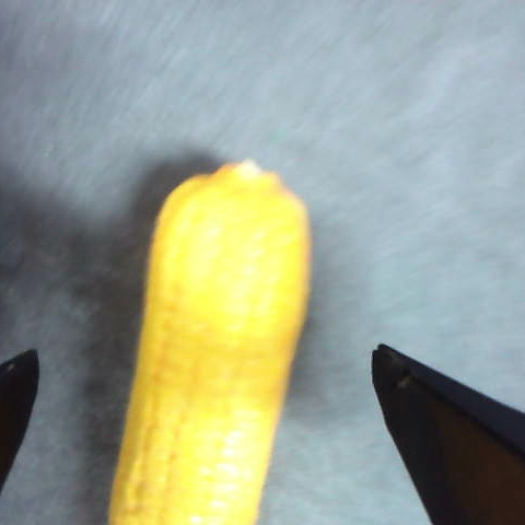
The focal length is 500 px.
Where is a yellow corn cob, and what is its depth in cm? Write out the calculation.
Pixel: (226, 290)
Endpoints: (141, 337), (291, 361)
Apparent size = √((291 − 141)² + (361 − 337)²) = 152 px
Physical size ≈ 3.8 cm
Depth = focal length × physical size / apparent size = 500 × 3.8 / 152 = 12.5 cm
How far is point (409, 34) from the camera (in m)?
0.161
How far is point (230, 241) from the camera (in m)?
0.116
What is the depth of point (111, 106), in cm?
15.4
